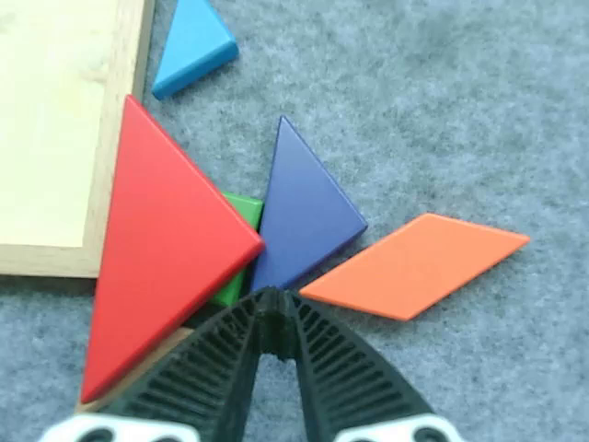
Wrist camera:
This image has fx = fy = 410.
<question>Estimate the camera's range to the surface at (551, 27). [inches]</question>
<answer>6.3 in</answer>
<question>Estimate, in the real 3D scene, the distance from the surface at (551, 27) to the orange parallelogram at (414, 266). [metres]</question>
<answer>0.110 m</answer>
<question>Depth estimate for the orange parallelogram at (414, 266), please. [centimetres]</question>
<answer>13.5 cm</answer>
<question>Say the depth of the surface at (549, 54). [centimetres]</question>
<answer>15.7 cm</answer>
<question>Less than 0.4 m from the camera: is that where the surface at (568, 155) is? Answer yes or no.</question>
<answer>yes</answer>
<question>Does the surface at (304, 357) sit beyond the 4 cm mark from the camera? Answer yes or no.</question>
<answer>yes</answer>
